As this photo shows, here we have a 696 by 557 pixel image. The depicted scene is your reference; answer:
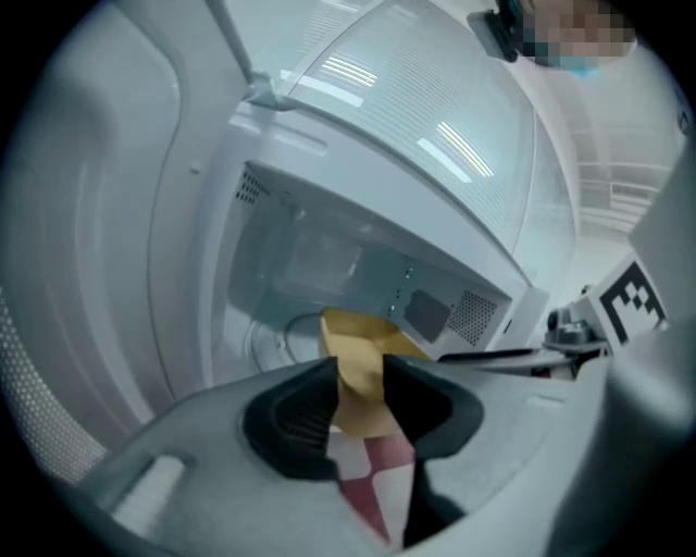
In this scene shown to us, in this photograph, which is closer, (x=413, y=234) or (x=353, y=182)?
(x=353, y=182)

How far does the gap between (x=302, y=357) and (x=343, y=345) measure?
7.5cm

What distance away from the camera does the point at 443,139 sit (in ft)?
1.392

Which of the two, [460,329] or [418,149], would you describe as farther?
[418,149]

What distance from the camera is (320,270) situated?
1.207ft

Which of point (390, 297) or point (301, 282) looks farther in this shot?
point (390, 297)

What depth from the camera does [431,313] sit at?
0.300 meters

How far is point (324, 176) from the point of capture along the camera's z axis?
0.073 meters

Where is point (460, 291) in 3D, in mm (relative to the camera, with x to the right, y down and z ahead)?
(187, 24, 254)

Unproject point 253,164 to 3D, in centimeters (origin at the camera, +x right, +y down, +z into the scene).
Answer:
(-4.8, -5.5, 6.4)

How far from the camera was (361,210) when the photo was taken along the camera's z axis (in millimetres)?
95

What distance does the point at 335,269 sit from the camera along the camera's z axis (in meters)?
0.377

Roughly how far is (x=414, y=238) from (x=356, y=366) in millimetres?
127

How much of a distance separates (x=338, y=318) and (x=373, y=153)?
165 mm

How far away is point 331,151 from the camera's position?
0.069 m

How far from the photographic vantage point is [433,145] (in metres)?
0.423

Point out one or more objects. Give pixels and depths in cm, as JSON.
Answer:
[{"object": "yellow container", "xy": [350, 332], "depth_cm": 19.1}]

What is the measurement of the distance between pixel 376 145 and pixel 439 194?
5.0cm
